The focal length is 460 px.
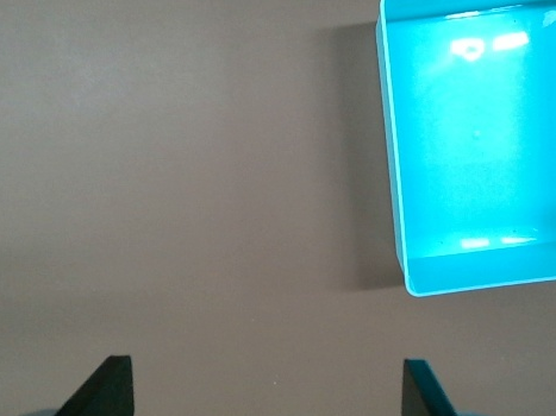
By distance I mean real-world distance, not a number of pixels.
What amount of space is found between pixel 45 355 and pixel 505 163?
66.5 centimetres

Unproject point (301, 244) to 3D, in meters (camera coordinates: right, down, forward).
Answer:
(0.032, 0.047, 0.600)

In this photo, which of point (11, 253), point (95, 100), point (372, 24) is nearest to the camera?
point (372, 24)

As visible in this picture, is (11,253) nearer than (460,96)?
No

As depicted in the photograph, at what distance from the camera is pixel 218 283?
0.62 m

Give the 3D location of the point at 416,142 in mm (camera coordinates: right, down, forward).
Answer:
(173, -83, 567)

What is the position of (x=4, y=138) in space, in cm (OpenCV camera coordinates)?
(-34.7, -8.9, 59.9)

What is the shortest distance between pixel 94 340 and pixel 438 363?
47.0cm

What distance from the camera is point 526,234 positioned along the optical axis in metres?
0.58

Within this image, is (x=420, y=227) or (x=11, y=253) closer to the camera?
(x=420, y=227)

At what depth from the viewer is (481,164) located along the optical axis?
0.57 meters

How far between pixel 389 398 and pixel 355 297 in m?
0.16

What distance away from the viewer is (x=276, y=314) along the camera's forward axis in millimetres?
619

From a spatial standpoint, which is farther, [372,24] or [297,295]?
[297,295]

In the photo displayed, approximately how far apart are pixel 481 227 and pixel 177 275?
40.1 cm

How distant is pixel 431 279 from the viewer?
1.731ft

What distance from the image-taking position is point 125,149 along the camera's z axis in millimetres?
592

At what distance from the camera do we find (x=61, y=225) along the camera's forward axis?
0.61 m

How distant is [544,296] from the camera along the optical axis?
0.59 meters

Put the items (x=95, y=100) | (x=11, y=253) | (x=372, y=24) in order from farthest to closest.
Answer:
(x=11, y=253) → (x=95, y=100) → (x=372, y=24)

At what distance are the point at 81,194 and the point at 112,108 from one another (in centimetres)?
11.8

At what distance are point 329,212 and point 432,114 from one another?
0.582 ft

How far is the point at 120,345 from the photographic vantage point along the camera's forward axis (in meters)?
0.64
